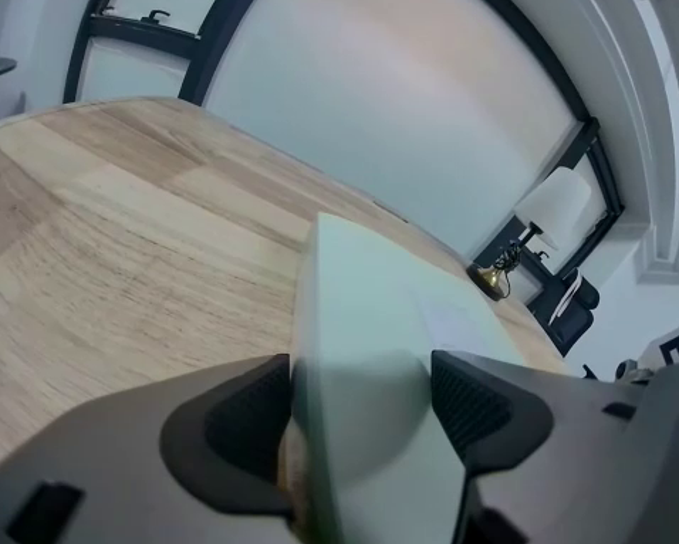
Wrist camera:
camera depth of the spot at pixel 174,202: 16.9 centimetres
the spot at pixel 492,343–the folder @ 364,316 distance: 11.7 centimetres
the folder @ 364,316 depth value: 10.5 centimetres
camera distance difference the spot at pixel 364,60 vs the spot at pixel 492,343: 41.8 centimetres
